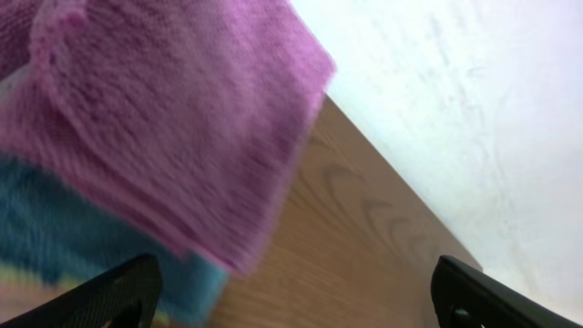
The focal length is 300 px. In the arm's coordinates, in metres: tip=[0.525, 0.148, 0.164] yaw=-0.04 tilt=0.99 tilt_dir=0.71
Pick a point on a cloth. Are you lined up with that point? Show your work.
Cloth: at (66, 241)
Going straight down, the gripper lands at: (113, 235)
Offset right in the image ~ -0.027 m
Offset up in the image ~ -0.003 m
Image right, in the arm's axes = (cos(yaw), sin(yaw)) = (cos(-0.04), sin(-0.04)) = (0.999, -0.040)
Image up, in the arm's axes = (-sin(yaw), cos(yaw)) = (0.040, 0.999)
Move = offset right * image right + offset up * image up = -0.027 * (0.999, -0.040) + (-0.003) * (0.040, 0.999) = (-0.027, -0.002) m
Goal = tip + move = (0.525, 0.148) + (-0.027, -0.002) = (0.498, 0.146) m
Length of the move = sqrt((-0.027)**2 + (-0.002)**2) = 0.027 m
Lined up (within 0.02 m)? 0.027 >= 0.02, so no
